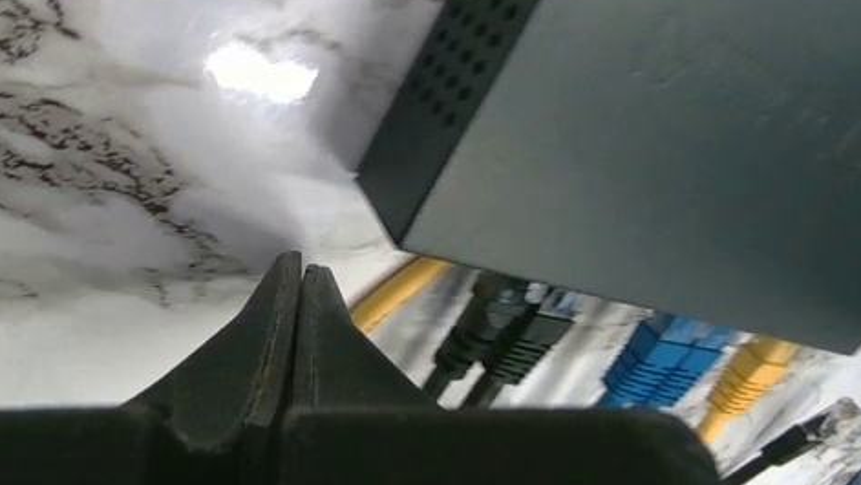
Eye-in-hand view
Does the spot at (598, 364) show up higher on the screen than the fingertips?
No.

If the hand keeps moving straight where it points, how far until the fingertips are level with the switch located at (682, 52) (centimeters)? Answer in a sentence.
Along the tool axis, the switch located at (682, 52) sits beyond the tool tip by 1.5 centimeters.

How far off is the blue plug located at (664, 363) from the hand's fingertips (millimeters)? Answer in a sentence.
The gap from the gripper tips to the blue plug located at (664, 363) is around 104 millimeters.

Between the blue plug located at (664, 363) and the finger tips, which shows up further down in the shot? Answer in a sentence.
The blue plug located at (664, 363) is further down in the shot.

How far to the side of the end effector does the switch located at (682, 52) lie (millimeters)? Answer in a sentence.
Measured left/right from the fingertips, the switch located at (682, 52) sits 66 millimeters to the right.

